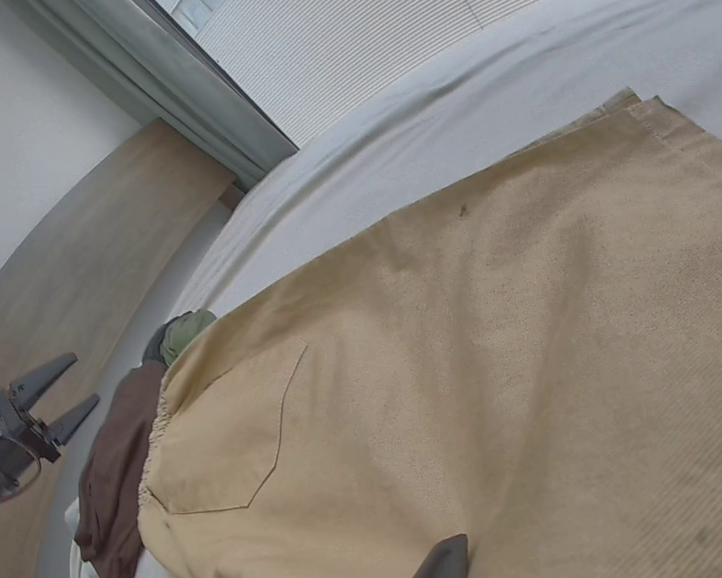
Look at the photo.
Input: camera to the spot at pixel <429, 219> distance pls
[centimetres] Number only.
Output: 20
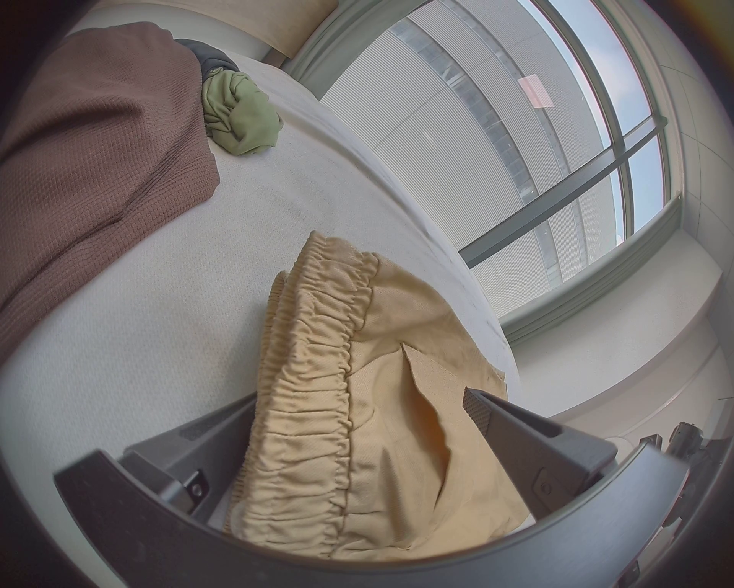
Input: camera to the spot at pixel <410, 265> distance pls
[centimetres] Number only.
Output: 30
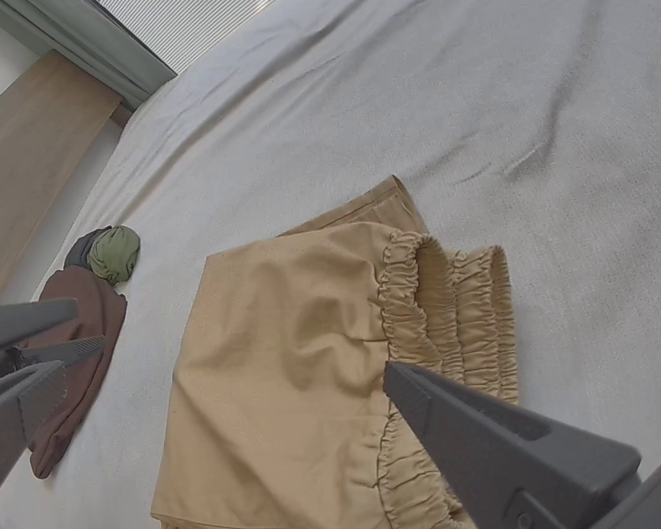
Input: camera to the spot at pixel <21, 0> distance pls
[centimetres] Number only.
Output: 59
